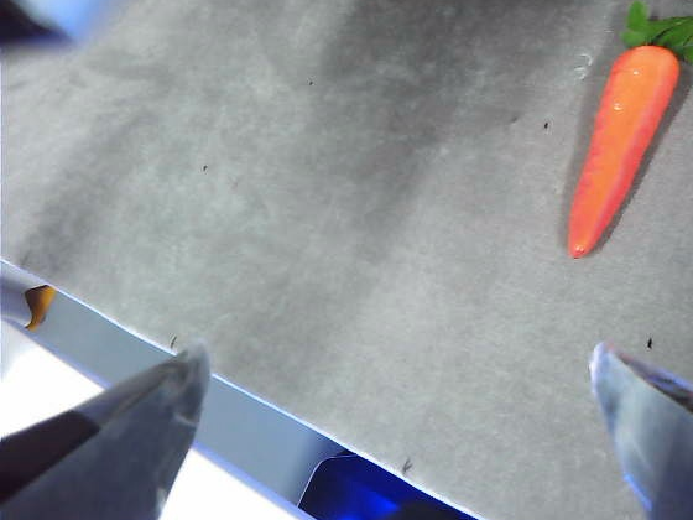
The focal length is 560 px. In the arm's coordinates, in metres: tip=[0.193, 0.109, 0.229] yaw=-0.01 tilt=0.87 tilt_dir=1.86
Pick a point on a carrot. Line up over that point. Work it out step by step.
Carrot: at (641, 81)
Where the gripper would land: (526, 456)
Error right in the image: about 0.093 m
Error up in the image: about 0.209 m
Image right, in the arm's axes = (cos(yaw), sin(yaw)) = (cos(-0.01), sin(-0.01)) = (1.000, -0.010)
Image up, in the arm's axes = (-sin(yaw), cos(yaw)) = (0.010, 1.000)
Move = error right * image right + error up * image up = 0.093 * (1.000, -0.010) + 0.209 * (0.010, 1.000) = (0.095, 0.208) m
Goal = tip + move = (0.193, 0.109) + (0.095, 0.208) = (0.288, 0.317) m
Distance to move = sqrt(0.095^2 + 0.208^2) = 0.229 m
Lined up before the move (within 0.02 m)? 0.229 >= 0.02, so no
